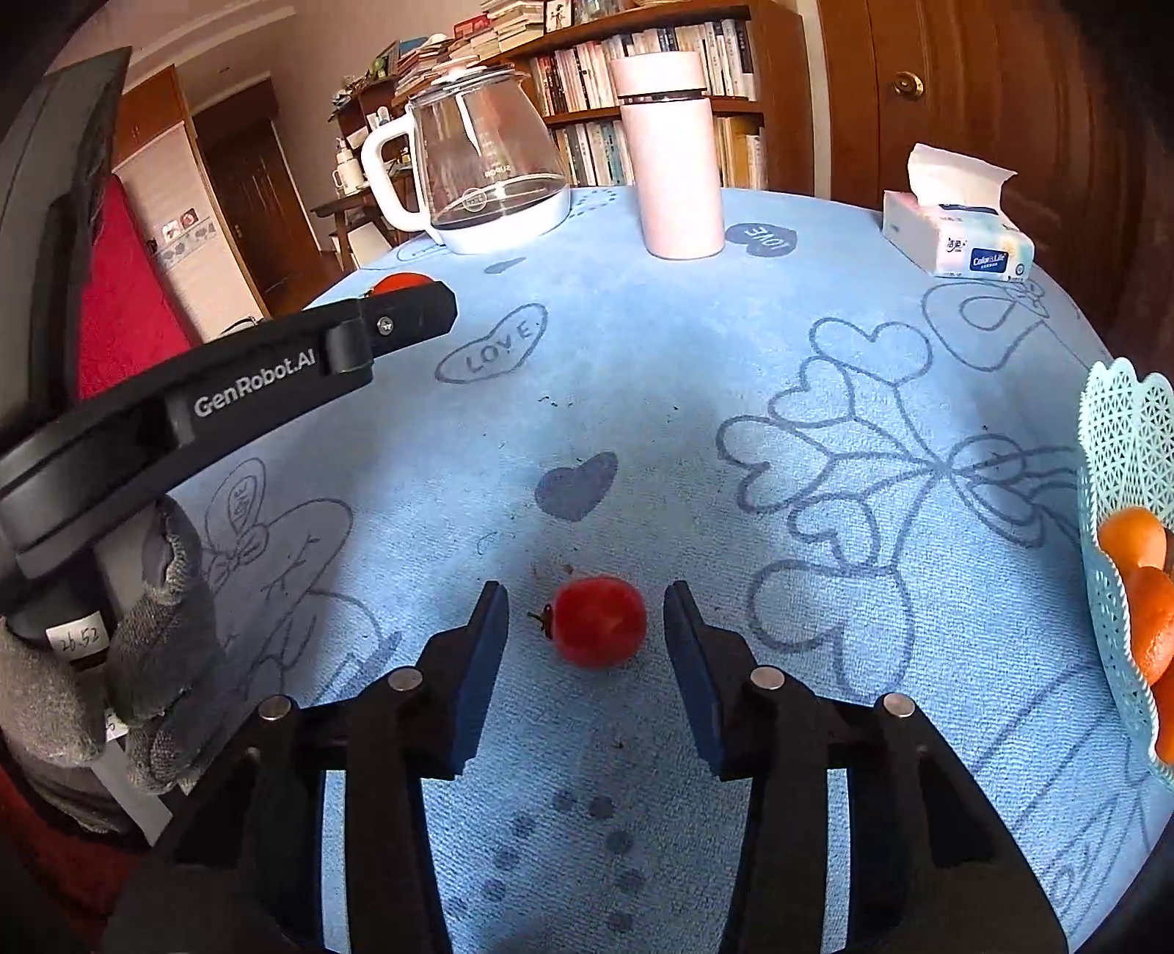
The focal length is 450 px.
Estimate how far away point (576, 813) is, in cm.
10.3
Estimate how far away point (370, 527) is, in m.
0.19
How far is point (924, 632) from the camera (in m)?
0.11
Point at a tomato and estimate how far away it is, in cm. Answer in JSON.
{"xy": [596, 621], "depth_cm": 12.3}
